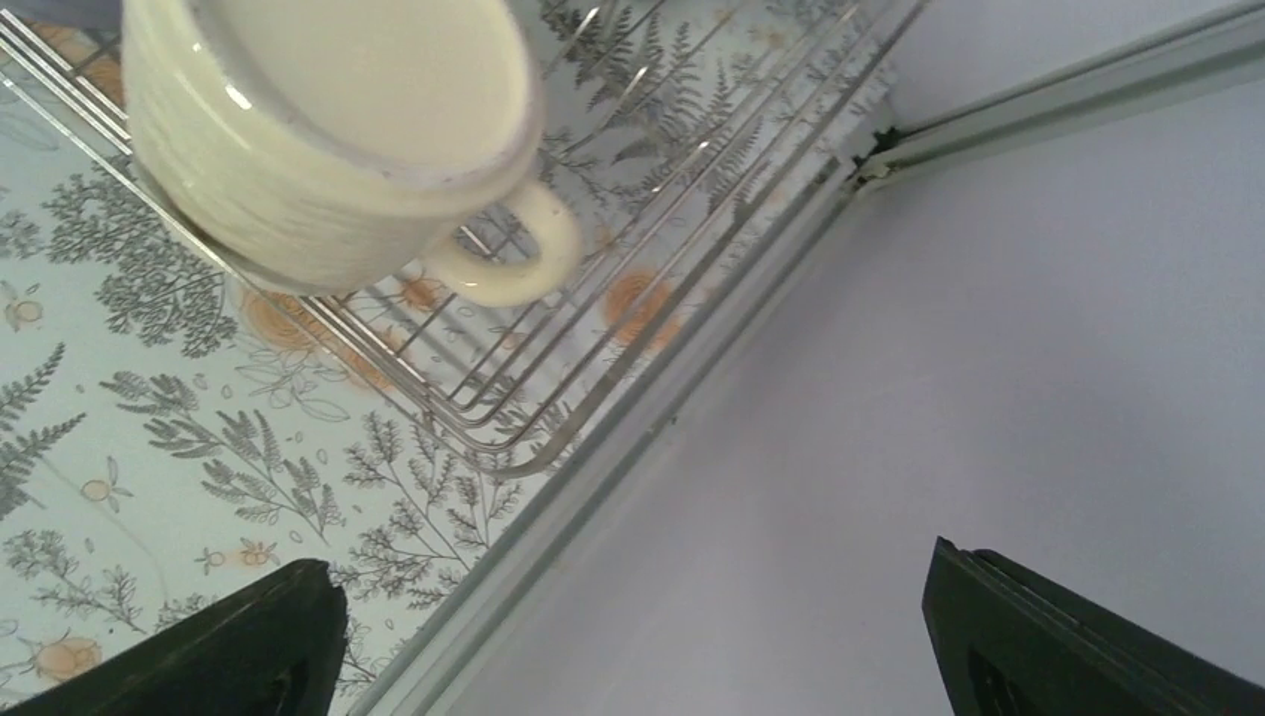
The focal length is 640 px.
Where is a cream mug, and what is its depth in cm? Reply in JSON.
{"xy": [336, 118], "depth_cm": 14.7}
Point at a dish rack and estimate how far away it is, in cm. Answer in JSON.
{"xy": [713, 93], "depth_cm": 38.3}
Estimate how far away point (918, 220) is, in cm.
41.1
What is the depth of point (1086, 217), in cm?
30.3
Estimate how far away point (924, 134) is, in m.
0.450
